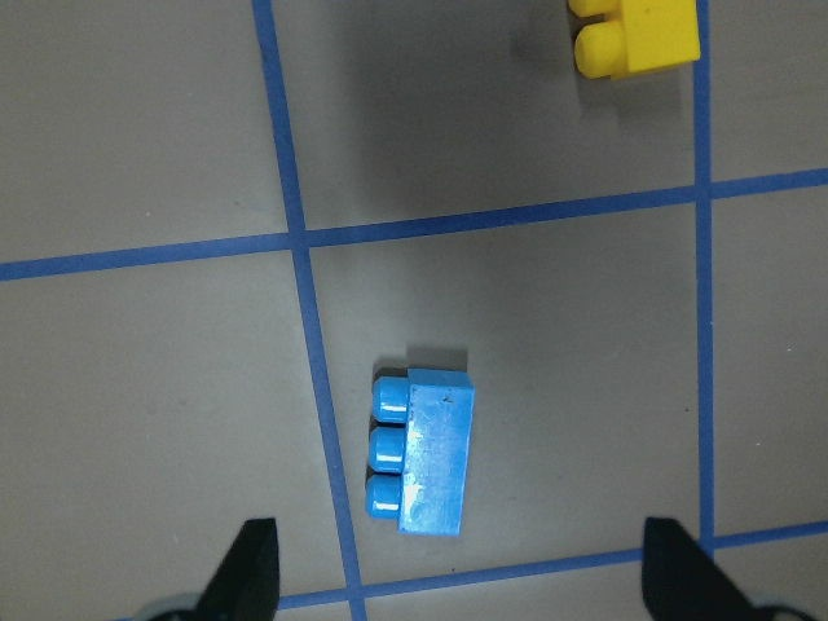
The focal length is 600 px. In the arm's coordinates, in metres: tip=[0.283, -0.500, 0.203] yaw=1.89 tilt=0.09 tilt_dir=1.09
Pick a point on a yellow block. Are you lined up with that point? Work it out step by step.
Yellow block: at (642, 35)
Spot straight below the gripper: (419, 349)
Gap right in the image ~ 0.112 m
Gap up in the image ~ 0.166 m
Image right, in the arm's axes = (cos(yaw), sin(yaw)) = (cos(1.89), sin(1.89)) = (-0.314, 0.949)
Image up, in the arm's axes = (-sin(yaw), cos(yaw)) = (-0.949, -0.314)
Move = gap right * image right + gap up * image up = 0.112 * (-0.314, 0.949) + 0.166 * (-0.949, -0.314) = (-0.193, 0.054) m
Goal = tip + move = (0.283, -0.500) + (-0.193, 0.054) = (0.090, -0.446) m
Distance to move = sqrt((-0.193)**2 + 0.054**2) = 0.200 m
Lined up (within 0.02 m)? 0.200 >= 0.02, so no
